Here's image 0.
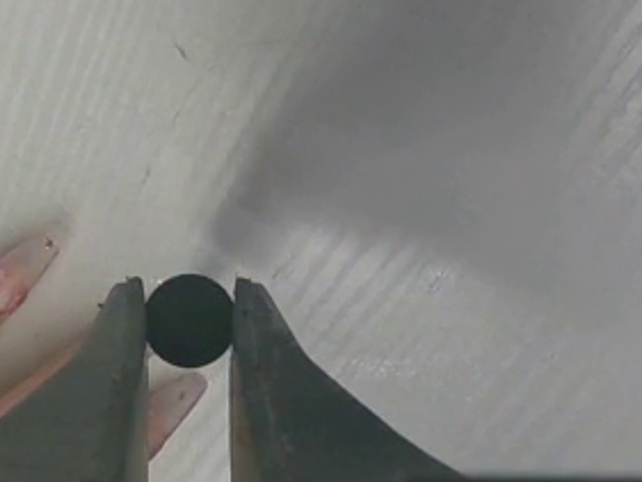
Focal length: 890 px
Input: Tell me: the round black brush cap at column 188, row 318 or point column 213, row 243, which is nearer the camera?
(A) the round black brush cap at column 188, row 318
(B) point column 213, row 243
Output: (A)
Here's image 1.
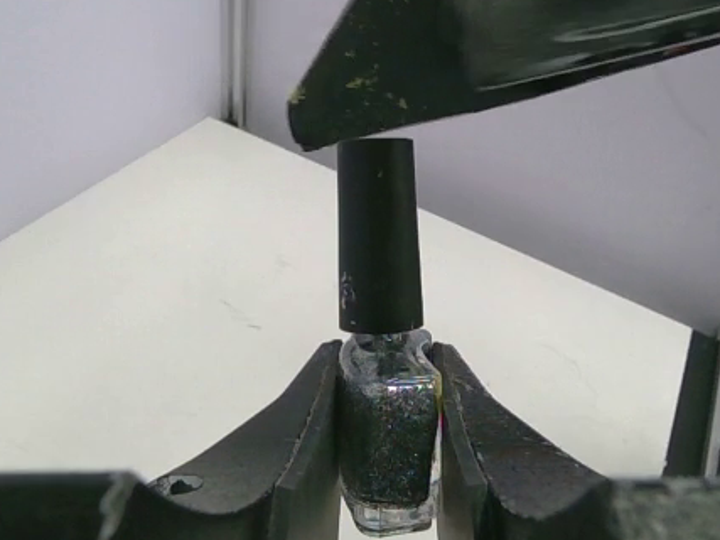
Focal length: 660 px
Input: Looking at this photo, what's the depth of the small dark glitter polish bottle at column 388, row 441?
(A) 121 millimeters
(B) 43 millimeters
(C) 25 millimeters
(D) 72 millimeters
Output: (A)
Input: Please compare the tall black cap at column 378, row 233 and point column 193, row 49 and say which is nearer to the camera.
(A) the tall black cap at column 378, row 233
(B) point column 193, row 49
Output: (A)
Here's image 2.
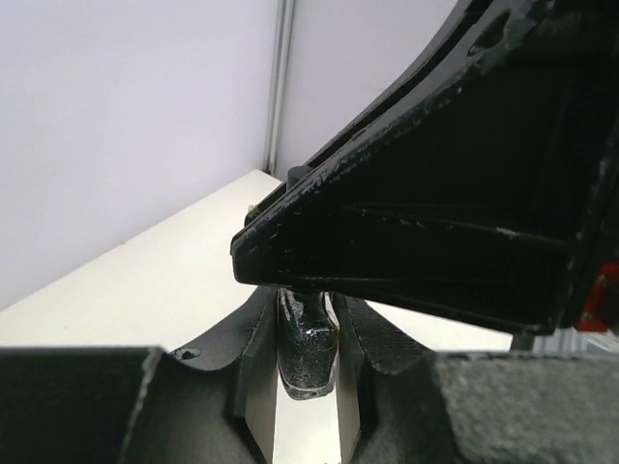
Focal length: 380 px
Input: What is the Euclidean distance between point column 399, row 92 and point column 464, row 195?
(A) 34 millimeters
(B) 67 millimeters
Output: (A)
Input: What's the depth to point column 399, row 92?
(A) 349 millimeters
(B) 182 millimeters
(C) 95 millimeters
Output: (C)
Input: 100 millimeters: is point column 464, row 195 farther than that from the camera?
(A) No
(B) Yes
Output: (A)
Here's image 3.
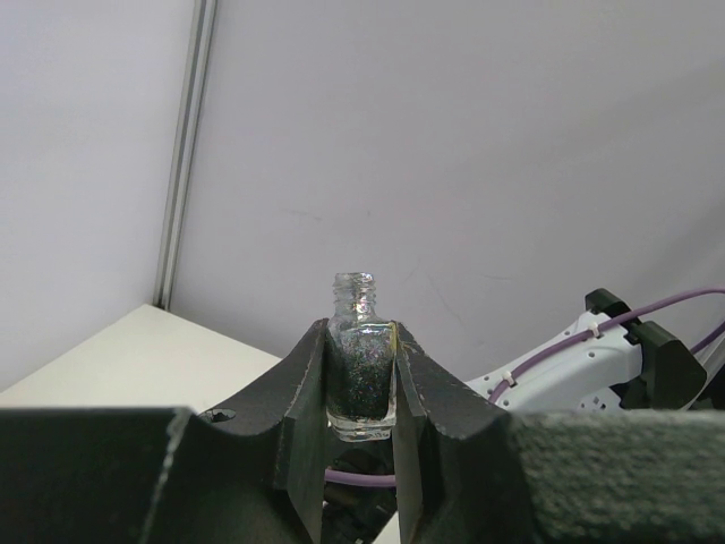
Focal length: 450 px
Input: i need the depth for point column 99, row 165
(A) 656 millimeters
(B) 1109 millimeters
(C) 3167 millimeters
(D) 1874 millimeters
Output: (A)
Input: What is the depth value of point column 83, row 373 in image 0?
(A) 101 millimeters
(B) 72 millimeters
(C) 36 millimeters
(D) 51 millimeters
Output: (A)
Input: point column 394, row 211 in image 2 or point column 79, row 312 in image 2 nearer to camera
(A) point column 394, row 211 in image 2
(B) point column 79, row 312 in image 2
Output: (A)
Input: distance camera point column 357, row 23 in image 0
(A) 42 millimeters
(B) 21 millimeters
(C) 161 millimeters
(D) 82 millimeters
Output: (C)
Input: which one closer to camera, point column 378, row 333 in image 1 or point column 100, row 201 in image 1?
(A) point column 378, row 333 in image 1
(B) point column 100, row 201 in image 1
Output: (A)
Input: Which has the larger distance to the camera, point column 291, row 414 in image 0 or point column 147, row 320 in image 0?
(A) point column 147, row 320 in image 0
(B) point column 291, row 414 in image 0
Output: (A)
